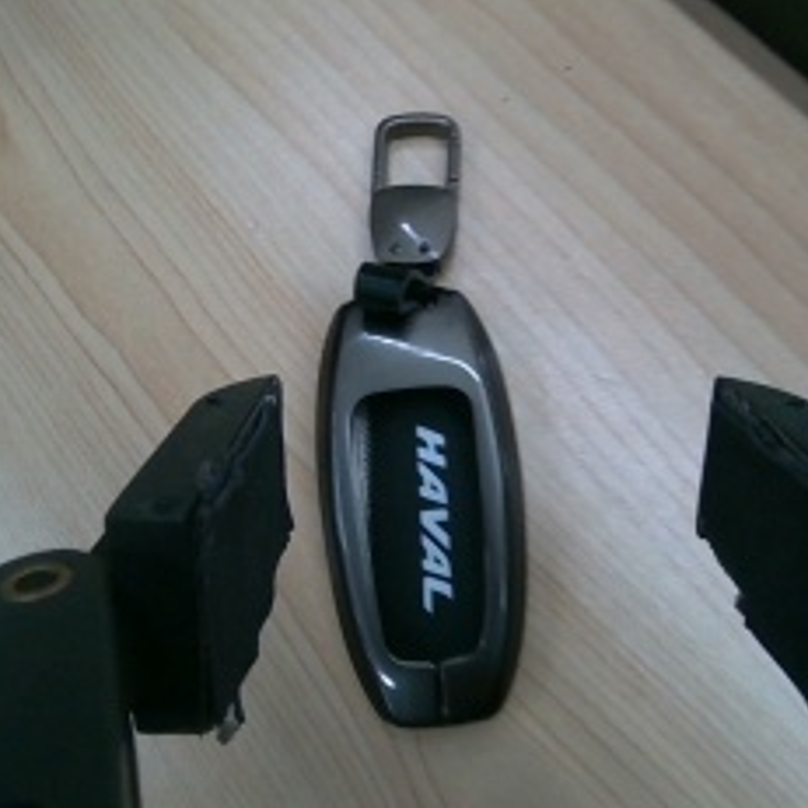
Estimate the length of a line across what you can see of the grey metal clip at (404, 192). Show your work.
Physical size: about 2.0 cm
Opposite edges: (370, 190), (454, 195)
Size in the image = sqrt((454 - 370)^2 + (195 - 190)^2) = 84 px
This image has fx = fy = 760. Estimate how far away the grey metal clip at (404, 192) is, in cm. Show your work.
Depth = focal length * physical size / size in the image = 760 * 2.0 / 84 = 18.1 cm
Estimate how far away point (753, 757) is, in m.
0.151
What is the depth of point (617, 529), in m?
0.164
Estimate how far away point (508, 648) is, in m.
0.148
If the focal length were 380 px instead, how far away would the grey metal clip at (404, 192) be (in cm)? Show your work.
Depth = focal length * physical size / size in the image = 380 * 2.0 / 84 = 9.0 cm
